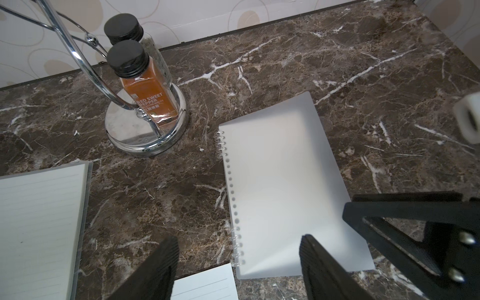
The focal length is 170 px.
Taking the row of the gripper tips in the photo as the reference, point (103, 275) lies below it.
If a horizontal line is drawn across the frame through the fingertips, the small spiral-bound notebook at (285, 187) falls above it.
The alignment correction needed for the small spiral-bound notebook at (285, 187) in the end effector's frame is 7.3cm right and 7.5cm down.
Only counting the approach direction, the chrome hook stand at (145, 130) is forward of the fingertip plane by 20.0cm.
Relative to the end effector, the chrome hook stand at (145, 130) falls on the left.
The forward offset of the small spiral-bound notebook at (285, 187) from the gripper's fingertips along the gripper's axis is 14.1cm.
